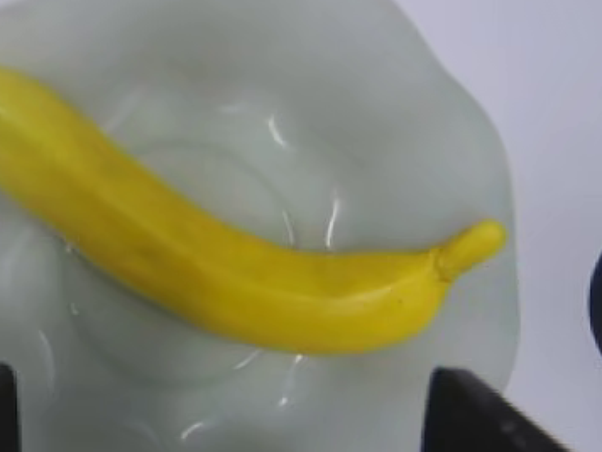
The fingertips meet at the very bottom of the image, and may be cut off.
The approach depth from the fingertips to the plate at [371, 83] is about 18.5 centimetres.
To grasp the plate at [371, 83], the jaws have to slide right.
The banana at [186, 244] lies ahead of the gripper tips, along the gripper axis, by 16.0 centimetres.
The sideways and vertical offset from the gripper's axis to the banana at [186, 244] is 0.9 centimetres left and 3.9 centimetres down.
